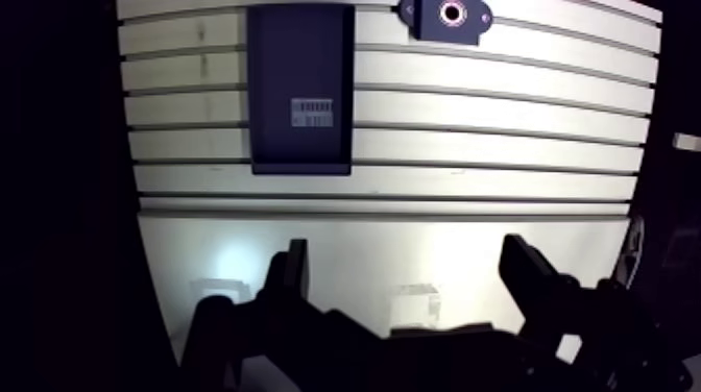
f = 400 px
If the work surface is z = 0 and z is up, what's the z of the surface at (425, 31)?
0.029 metres.

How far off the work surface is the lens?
0.502 metres.

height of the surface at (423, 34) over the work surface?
0.029 metres.

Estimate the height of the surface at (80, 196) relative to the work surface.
0.134 metres.

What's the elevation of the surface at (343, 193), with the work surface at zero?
0.000 metres.

